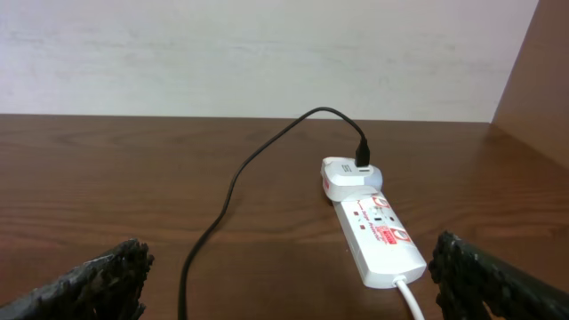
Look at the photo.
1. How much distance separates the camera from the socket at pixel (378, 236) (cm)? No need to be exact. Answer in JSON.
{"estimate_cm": 30}
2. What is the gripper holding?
Nothing
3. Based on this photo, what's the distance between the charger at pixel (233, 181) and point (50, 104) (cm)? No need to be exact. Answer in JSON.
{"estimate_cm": 44}
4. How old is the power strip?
I can't tell its age from the photo.
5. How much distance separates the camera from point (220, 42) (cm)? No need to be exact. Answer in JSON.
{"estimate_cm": 53}
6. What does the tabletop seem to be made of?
It seems to be made of wood or a wood-look material.
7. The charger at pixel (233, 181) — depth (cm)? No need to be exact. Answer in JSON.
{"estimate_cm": 40}
